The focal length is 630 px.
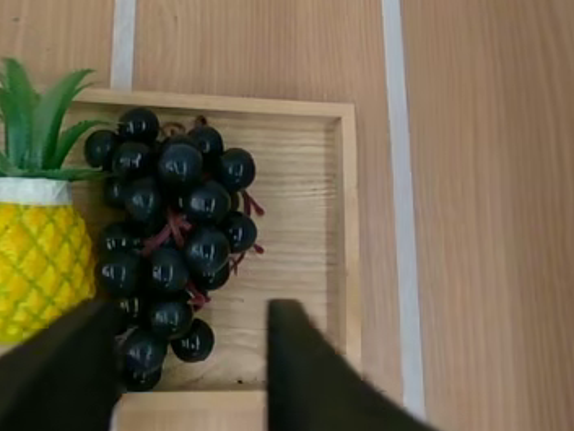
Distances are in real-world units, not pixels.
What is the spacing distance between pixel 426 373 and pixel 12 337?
220 millimetres

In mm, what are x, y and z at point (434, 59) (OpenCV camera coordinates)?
(93, -98, 393)

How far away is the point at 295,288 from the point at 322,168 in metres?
0.069

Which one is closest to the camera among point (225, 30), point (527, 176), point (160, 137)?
point (160, 137)

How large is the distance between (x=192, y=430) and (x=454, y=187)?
202mm

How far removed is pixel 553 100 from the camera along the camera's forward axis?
405 millimetres

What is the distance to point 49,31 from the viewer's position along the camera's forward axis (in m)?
0.348

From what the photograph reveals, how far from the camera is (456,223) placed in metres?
0.381

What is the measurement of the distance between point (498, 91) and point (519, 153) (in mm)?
41

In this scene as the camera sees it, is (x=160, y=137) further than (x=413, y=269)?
No

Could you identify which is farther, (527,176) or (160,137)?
(527,176)

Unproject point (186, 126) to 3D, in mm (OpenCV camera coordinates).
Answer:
(-56, -50, 348)

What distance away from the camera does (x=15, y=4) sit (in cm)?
34.6

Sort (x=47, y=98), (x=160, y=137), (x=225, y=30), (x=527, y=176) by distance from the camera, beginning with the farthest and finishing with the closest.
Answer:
(x=527, y=176), (x=225, y=30), (x=160, y=137), (x=47, y=98)

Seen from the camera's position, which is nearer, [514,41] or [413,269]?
[413,269]

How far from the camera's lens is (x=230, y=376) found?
33.6 centimetres

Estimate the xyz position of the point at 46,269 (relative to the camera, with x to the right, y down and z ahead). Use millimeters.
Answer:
(-104, 23, 271)

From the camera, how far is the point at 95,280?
29.2cm

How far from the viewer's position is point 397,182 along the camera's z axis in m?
0.377

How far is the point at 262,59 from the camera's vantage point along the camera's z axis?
37.1 cm

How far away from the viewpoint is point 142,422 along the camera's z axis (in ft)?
1.089

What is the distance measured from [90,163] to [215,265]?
0.287 feet

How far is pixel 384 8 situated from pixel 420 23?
25 mm
